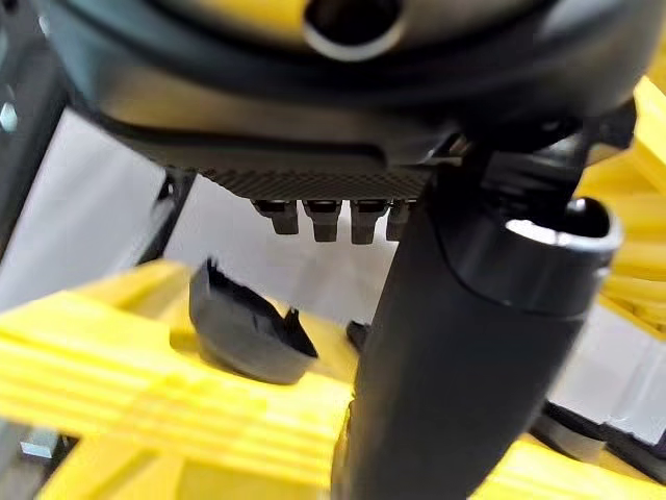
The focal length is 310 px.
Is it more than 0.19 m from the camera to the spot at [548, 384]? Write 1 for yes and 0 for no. 0
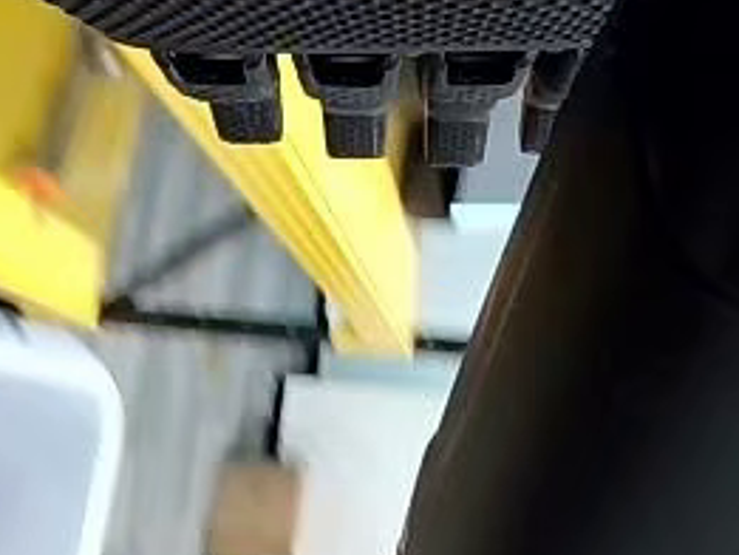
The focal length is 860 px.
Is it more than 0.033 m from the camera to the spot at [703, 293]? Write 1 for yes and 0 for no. 1
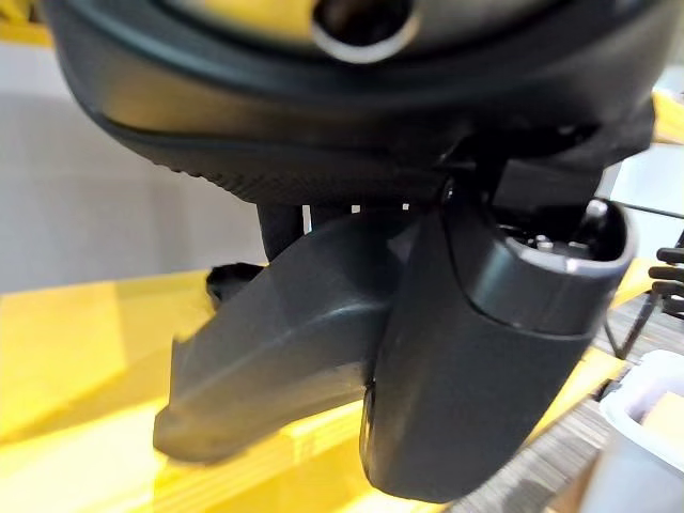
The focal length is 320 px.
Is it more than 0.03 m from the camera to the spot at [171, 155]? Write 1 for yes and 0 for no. 1
